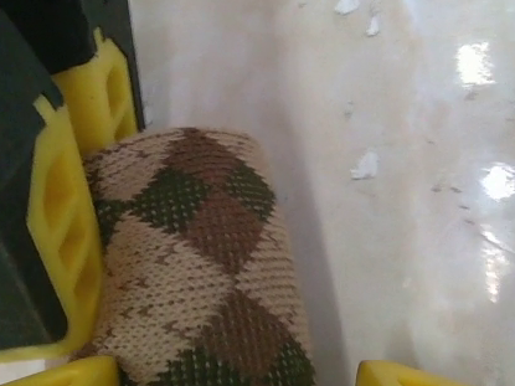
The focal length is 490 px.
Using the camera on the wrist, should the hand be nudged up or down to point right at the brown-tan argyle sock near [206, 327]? up
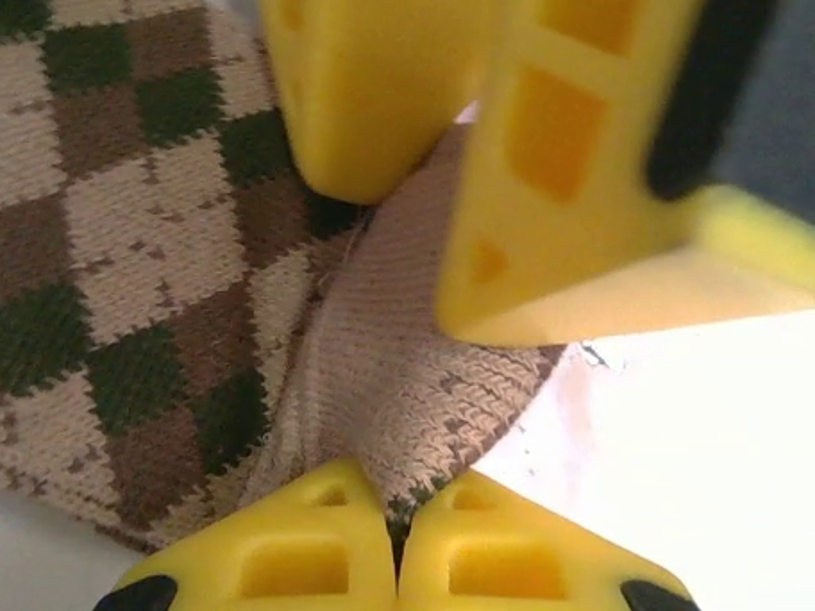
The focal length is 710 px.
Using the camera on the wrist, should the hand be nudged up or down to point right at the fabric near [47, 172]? up
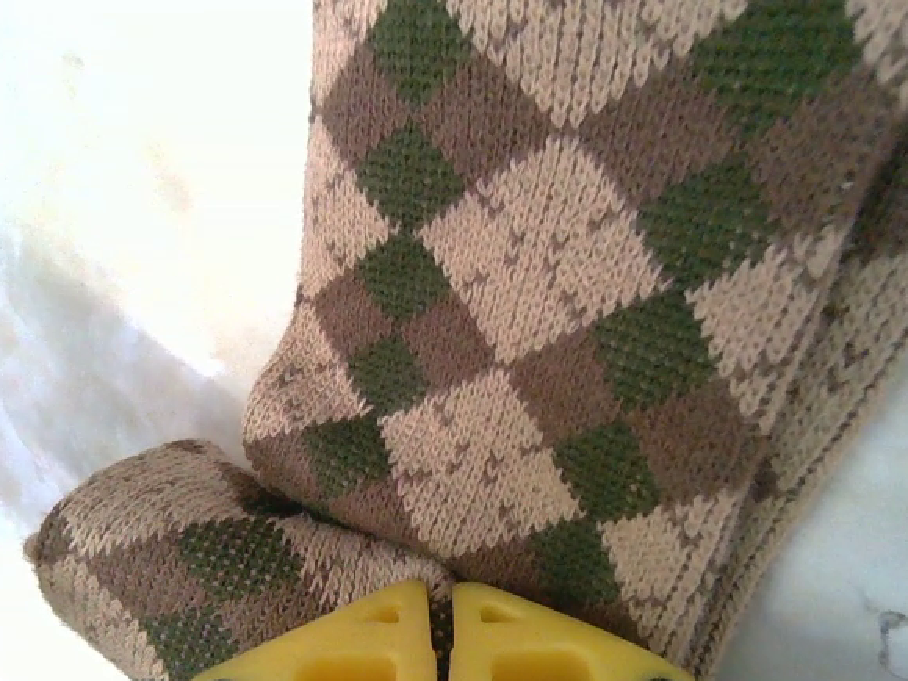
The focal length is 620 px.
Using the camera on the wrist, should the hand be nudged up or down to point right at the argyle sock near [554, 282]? up
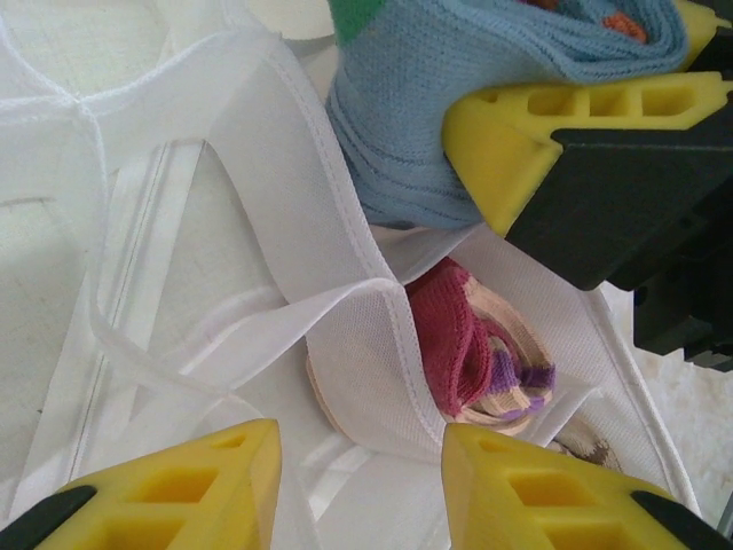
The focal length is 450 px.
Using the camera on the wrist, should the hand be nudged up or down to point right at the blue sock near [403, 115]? up
